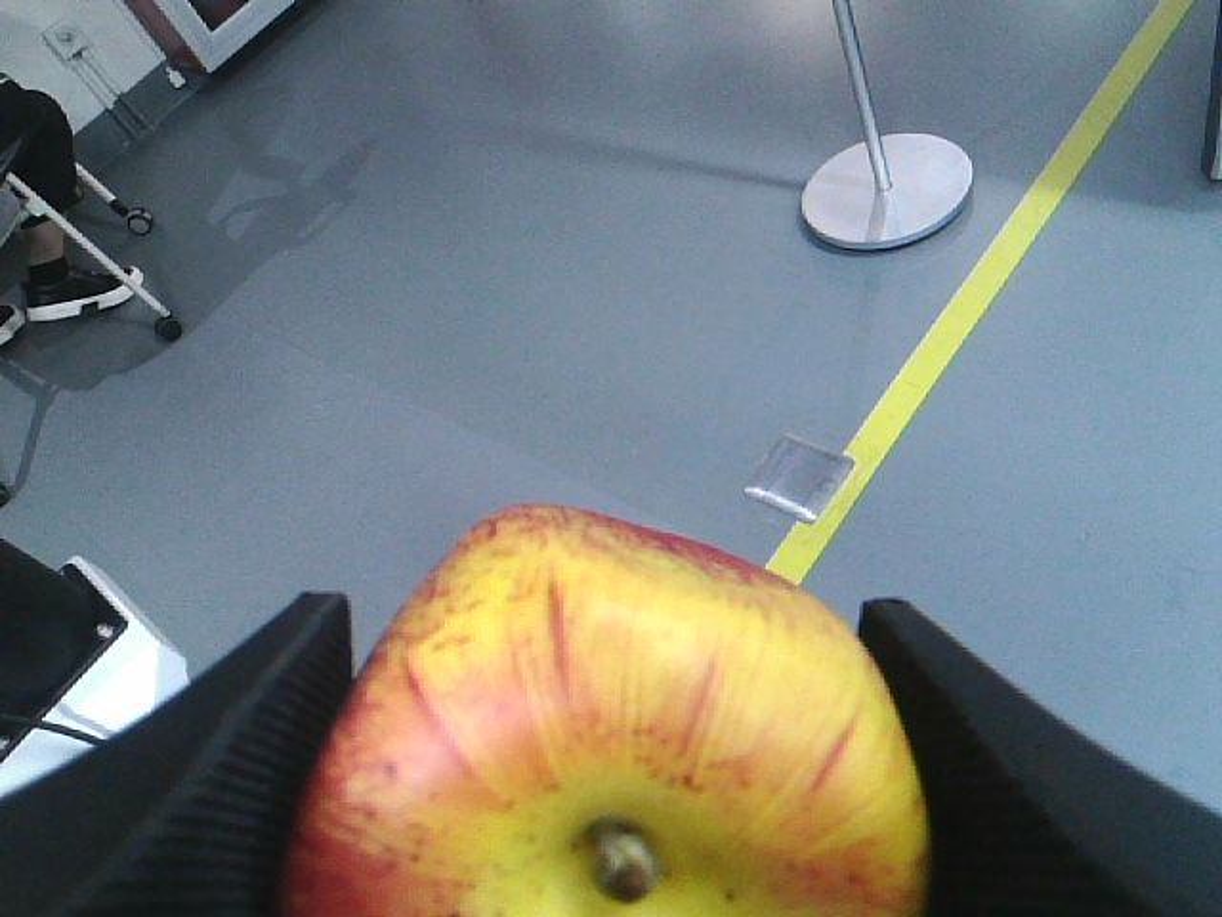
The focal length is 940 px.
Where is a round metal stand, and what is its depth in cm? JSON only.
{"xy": [892, 190], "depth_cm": 163.5}
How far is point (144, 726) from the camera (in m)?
0.084
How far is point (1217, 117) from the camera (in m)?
1.303
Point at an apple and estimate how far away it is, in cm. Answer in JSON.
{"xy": [604, 717], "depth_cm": 8.9}
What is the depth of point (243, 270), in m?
2.348
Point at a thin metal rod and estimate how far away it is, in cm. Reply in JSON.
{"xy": [867, 109], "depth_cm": 153.7}
